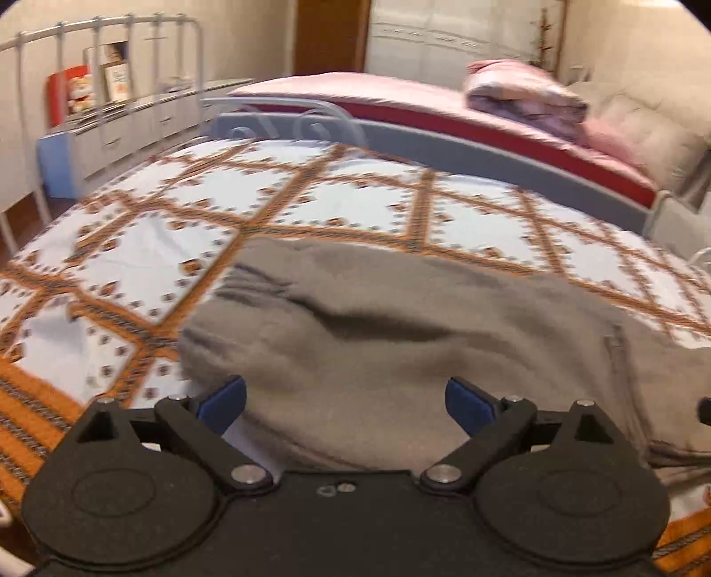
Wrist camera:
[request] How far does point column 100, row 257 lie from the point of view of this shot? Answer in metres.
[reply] About 0.315 m.
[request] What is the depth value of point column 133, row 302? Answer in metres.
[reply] About 0.272 m.
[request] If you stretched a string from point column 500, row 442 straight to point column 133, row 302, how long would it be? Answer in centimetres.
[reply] About 31.9 cm.
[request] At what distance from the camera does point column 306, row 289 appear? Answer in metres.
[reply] About 0.232 m.
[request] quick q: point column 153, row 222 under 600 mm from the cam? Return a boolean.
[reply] True
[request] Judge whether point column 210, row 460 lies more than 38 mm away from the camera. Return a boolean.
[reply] True
